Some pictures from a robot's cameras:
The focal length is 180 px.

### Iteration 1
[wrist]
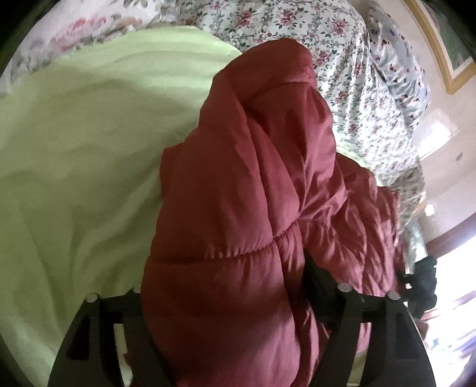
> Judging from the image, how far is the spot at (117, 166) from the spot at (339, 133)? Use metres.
Approx. 0.653 m.
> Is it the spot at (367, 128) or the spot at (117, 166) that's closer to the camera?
The spot at (117, 166).
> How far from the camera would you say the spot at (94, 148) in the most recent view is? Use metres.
Approx. 0.136 m.
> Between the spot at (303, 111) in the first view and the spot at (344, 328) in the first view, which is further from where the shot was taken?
The spot at (303, 111) in the first view.

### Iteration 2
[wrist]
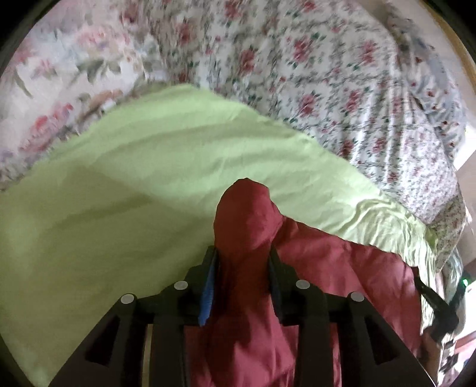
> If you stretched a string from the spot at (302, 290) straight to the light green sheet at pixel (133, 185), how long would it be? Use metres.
Approx. 0.219 m.
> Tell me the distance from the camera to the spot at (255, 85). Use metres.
Approx. 0.307 m.
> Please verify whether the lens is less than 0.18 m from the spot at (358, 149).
Nope.
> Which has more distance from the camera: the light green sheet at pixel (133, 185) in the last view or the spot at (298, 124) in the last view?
The spot at (298, 124) in the last view.
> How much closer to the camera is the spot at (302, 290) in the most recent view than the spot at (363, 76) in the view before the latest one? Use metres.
0.282 m.
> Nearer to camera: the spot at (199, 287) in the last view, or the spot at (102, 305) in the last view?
The spot at (199, 287) in the last view.
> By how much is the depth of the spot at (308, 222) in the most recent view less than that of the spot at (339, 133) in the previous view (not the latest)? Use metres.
0.256 m.
